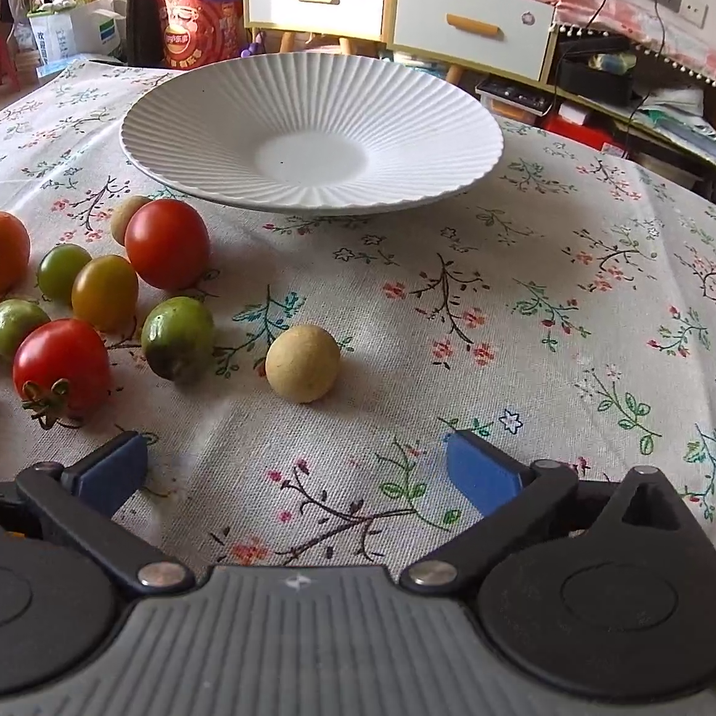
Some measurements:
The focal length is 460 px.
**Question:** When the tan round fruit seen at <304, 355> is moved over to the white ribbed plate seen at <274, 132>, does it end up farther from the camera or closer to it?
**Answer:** farther

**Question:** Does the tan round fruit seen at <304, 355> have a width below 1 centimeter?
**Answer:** no

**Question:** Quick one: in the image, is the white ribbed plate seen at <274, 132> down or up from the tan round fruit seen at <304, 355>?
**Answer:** up

